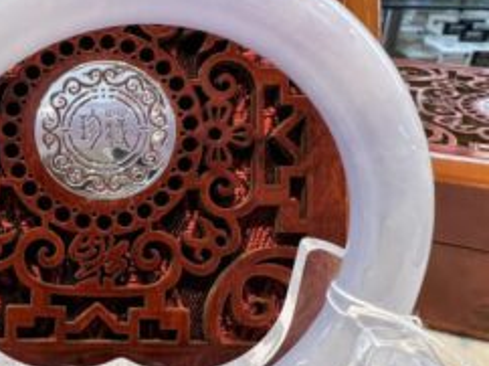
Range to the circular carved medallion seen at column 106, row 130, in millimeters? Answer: approximately 193 mm
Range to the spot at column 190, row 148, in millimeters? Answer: approximately 200 mm
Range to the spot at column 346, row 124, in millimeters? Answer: approximately 163 mm
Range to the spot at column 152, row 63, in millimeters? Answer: approximately 197 mm
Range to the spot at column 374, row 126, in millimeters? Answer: approximately 161 mm
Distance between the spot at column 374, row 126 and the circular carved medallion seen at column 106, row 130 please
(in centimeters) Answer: approximately 4.8 cm
